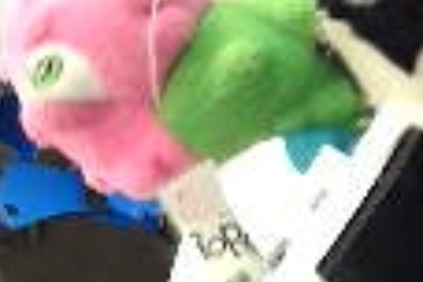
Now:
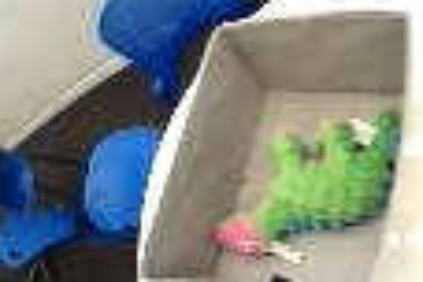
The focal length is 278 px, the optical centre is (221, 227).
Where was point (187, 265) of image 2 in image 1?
out of view
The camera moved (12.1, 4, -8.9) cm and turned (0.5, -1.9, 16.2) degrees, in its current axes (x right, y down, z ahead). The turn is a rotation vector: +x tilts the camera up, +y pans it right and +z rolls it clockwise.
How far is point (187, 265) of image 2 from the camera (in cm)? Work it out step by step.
Match in image 1: out of view, so can't triangulate
Depth by eye ~ 37.1 cm
